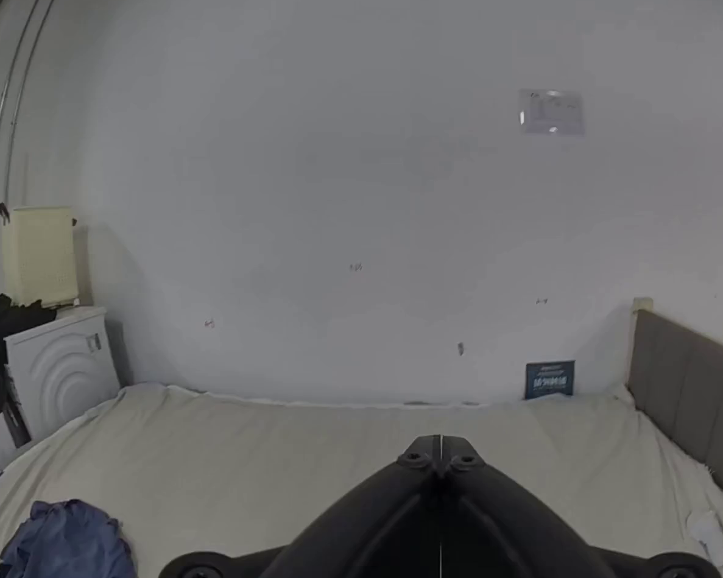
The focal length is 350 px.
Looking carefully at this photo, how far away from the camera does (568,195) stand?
0.941 meters

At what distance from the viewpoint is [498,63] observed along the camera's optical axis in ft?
3.058

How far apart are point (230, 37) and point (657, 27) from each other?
5.563 ft

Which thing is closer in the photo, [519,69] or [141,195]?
[519,69]

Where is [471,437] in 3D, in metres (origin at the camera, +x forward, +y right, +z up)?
(0.845, 0.284, -0.405)

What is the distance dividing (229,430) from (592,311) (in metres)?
1.232

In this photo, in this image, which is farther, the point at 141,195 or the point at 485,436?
the point at 141,195

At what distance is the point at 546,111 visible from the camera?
919 mm

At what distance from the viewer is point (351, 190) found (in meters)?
1.114

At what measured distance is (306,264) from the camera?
1187 millimetres

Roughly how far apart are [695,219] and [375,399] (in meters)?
1.355

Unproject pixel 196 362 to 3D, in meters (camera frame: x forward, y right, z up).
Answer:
(1.383, -0.718, -0.304)

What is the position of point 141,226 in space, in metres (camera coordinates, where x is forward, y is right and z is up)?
(1.370, -0.999, 0.272)

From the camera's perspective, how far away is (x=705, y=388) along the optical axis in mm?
467

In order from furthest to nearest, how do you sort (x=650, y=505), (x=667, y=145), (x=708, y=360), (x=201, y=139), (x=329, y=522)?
(x=201, y=139)
(x=667, y=145)
(x=708, y=360)
(x=650, y=505)
(x=329, y=522)

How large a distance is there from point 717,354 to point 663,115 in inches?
35.76

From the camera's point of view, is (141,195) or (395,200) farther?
(141,195)

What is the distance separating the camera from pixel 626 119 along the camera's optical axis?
2.764 feet

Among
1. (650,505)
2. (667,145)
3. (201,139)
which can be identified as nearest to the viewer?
(650,505)

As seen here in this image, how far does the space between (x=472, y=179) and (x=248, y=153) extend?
798 millimetres

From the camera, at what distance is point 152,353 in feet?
4.770

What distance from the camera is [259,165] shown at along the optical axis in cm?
117.9

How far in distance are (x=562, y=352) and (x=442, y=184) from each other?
69.1 cm
